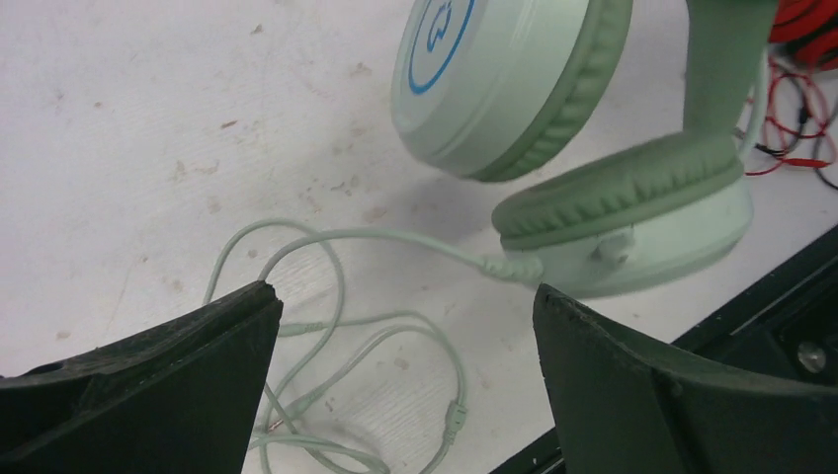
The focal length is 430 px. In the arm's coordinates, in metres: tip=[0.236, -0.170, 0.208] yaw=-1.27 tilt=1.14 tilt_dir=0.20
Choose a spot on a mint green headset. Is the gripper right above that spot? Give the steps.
Mint green headset: pixel (638, 217)
Where the gripper would land: (357, 321)
Error right in the picture: about 0.085 m
Error up in the picture: about 0.028 m
Picture right, in the arm's axes = (cos(yaw), sin(yaw)) = (cos(-1.27), sin(-1.27)) = (0.296, -0.955)
Picture up, in the arm's axes = (-sin(yaw), cos(yaw)) = (0.955, 0.296)
Move = error right * picture right + error up * picture up = 0.085 * (0.296, -0.955) + 0.028 * (0.955, 0.296) = (0.052, -0.073) m
Goal = tip + move = (0.236, -0.170) + (0.052, -0.073) = (0.288, -0.243) m
Distance to move = sqrt(0.052^2 + (-0.073)^2) = 0.090 m
Lined up (within 0.02 m)? 0.090 >= 0.02, so no
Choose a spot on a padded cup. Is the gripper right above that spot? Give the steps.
Padded cup: pixel (655, 177)
Where the gripper would land: (357, 321)
Error right in the picture: about 0.091 m
Error up in the picture: about 0.042 m
Picture right, in the arm's axes = (cos(yaw), sin(yaw)) = (cos(-1.27), sin(-1.27)) = (0.296, -0.955)
Picture up, in the arm's axes = (-sin(yaw), cos(yaw)) = (0.955, 0.296)
Move = error right * picture right + error up * picture up = 0.091 * (0.296, -0.955) + 0.042 * (0.955, 0.296) = (0.067, -0.074) m
Goal = tip + move = (0.236, -0.170) + (0.067, -0.074) = (0.303, -0.244) m
Distance to move = sqrt(0.067^2 + (-0.074)^2) = 0.100 m
Lined up (within 0.02 m)? 0.100 >= 0.02, so no
